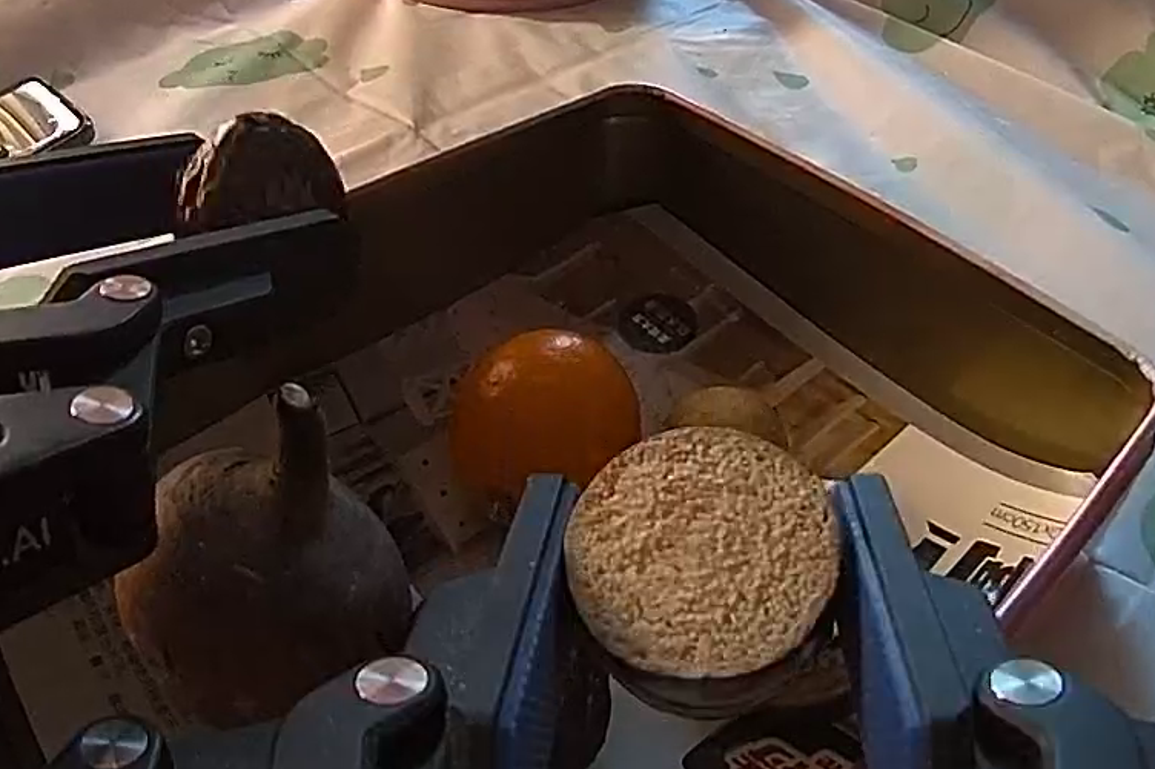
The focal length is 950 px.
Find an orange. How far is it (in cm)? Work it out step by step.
Pixel: (546, 401)
Opposite edges: (449, 435), (633, 389)
Apparent size = √((633 − 449)² + (435 − 389)²) = 190 px
Real size ≈ 3.5 cm
Depth = focal length × real size ÷ apparent size = 950 × 3.5 ÷ 190 = 17.5 cm
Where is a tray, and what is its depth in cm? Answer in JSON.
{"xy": [989, 373], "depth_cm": 19.1}
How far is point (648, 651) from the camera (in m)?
0.094
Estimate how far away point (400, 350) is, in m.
0.213
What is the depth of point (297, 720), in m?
0.070
